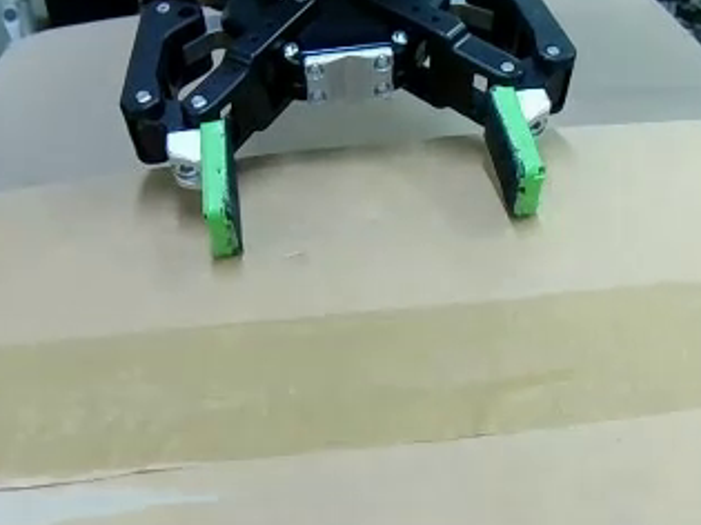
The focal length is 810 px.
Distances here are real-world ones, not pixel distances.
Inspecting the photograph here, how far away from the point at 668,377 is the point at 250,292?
0.116 m

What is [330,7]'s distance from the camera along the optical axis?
0.275m

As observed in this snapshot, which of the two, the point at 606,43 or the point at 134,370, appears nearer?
the point at 134,370

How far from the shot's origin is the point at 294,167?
280 millimetres

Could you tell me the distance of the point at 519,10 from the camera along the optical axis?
0.881 ft

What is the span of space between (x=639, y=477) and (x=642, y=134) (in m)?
0.169

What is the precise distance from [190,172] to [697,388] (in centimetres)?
15.9

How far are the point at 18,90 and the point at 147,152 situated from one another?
1.370 ft

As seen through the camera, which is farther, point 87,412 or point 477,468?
point 87,412

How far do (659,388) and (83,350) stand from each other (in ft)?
0.498

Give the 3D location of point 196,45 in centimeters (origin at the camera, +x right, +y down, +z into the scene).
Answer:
(-5.4, -7.7, 27.5)

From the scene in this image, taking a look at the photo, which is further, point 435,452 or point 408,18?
point 408,18

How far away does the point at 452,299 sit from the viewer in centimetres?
22.0

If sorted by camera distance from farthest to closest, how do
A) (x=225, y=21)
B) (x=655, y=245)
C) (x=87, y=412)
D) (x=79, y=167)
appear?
1. (x=79, y=167)
2. (x=225, y=21)
3. (x=655, y=245)
4. (x=87, y=412)

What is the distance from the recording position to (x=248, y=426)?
0.188m

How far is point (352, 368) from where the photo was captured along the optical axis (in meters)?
0.201

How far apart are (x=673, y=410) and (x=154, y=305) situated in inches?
5.62

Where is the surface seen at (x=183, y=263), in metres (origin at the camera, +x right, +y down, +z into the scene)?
(-0.051, 0.000, 0.243)

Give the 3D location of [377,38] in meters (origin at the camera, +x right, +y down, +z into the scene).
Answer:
(0.009, -0.076, 0.269)

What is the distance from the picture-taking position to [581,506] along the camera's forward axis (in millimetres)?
154

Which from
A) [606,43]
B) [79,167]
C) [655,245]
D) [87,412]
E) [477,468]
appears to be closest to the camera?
[477,468]

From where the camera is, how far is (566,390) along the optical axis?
191 millimetres

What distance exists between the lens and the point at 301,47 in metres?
0.267
